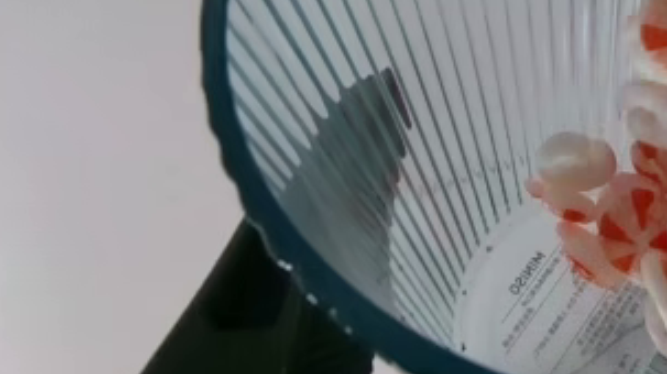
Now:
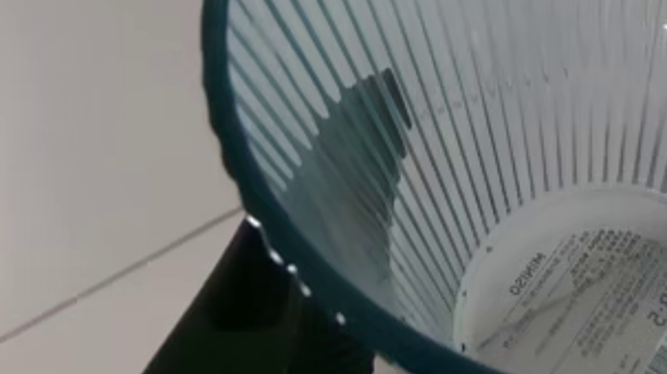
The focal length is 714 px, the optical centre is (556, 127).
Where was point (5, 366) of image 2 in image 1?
out of view
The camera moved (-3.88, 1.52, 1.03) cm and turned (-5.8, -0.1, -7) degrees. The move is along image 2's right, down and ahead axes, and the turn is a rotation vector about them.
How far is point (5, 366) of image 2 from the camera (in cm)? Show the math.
Same point in image 1: out of view, so can't triangulate
Estimated depth ≈ 30.6 cm
